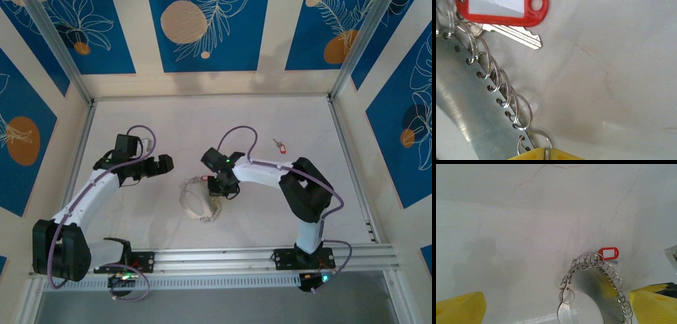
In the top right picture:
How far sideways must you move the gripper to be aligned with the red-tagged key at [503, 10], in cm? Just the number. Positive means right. -2.3
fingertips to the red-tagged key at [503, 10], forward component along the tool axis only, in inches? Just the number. 1.0
